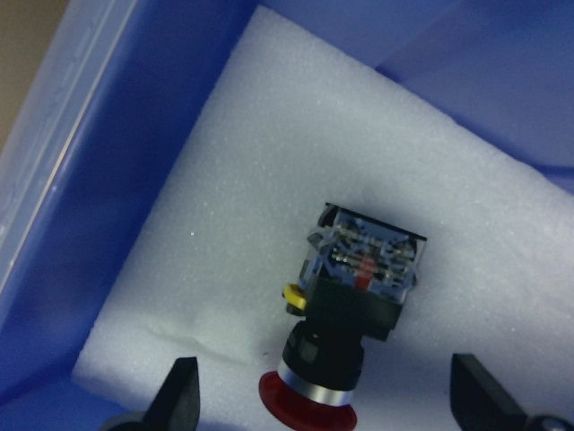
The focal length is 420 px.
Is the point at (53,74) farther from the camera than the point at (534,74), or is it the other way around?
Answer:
Probably the point at (53,74).
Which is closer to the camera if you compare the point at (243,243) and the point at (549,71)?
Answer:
the point at (549,71)
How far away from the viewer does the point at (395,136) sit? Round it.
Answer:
I'd say 16 cm.
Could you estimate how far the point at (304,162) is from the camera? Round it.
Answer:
Estimated at 16 cm.
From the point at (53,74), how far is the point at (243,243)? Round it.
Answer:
Around 9 cm.
